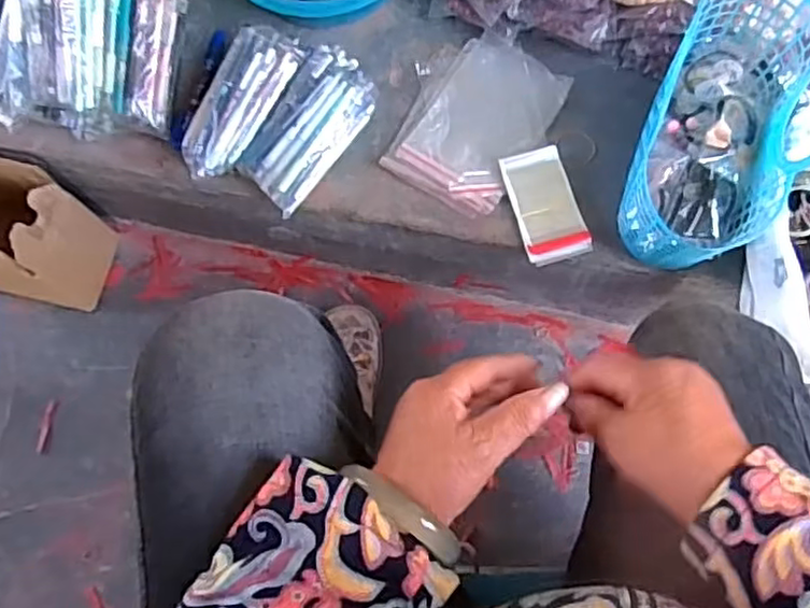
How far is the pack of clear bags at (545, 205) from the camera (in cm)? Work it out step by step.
Opposite edges: (528, 151), (563, 259)
True span ≈ 11.8 cm
Span in pixels = √((563 - 528)² + (259 - 151)²) = 114 px
Focal length ≈ 710 px
Distance = focal length · true span / span in pixels = 710 · 11.8 / 114 = 73.5 cm
